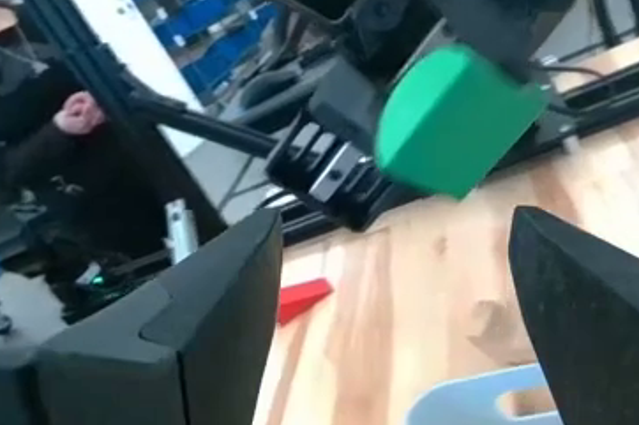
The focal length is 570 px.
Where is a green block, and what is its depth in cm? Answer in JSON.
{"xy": [461, 113], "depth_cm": 15.5}
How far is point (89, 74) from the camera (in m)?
0.599
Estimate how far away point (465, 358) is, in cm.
39.6
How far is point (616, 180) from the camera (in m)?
0.479
